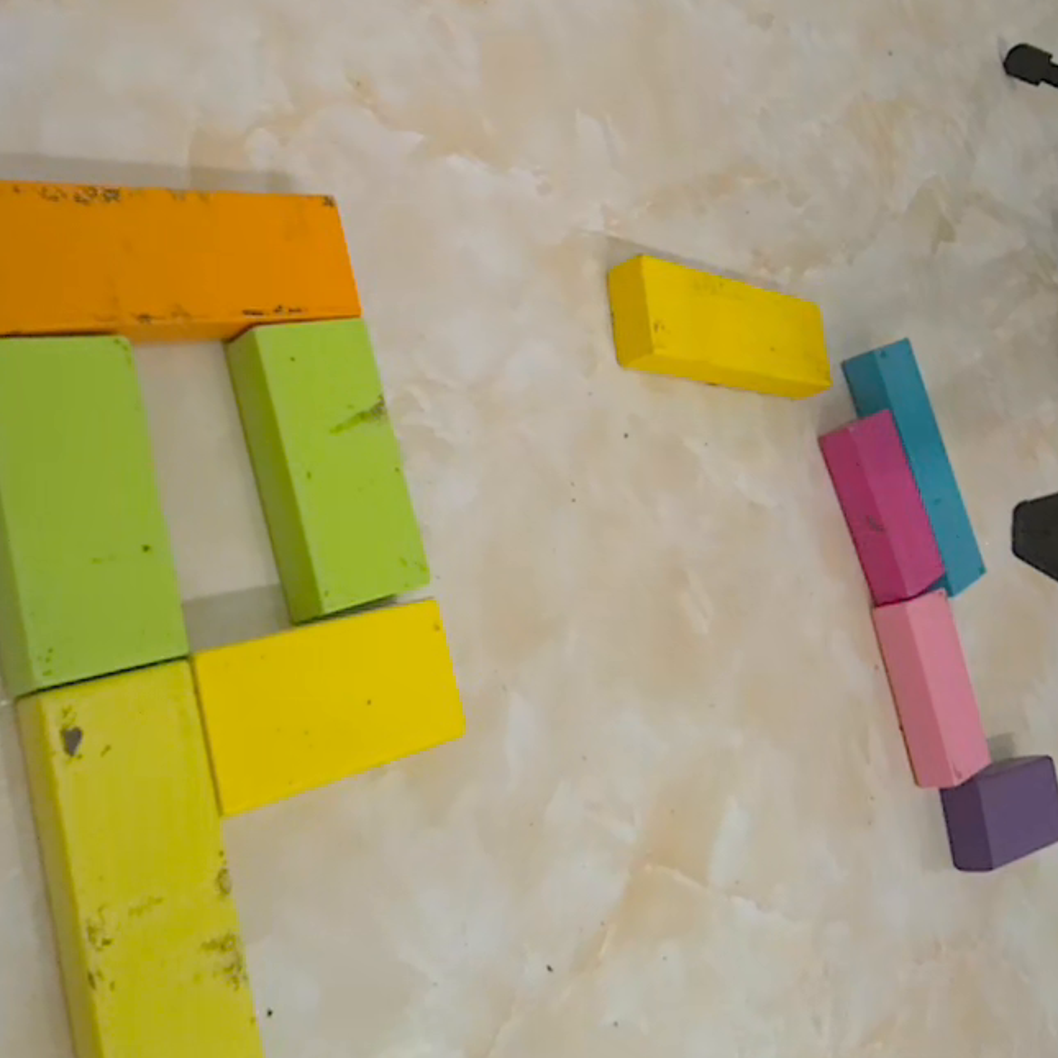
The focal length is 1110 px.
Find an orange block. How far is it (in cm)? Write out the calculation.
Pixel: (59, 259)
Endpoints: (141, 188), (145, 340)
Span in pixels = sqrt((145 - 141)^2 + (340 - 188)^2) = 152 px
Actual span: about 3.0 cm
Distance from the camera = focal length * actual span / span in pixels = 1110 * 3.0 / 152 = 21.9 cm
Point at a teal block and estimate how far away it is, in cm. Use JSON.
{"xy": [880, 374], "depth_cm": 40.3}
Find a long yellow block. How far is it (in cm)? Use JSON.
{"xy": [332, 696], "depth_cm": 22.6}
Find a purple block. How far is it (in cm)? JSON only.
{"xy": [999, 812], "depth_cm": 38.6}
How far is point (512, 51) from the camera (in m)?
0.330
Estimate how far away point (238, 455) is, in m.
0.241
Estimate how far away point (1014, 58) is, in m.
0.580
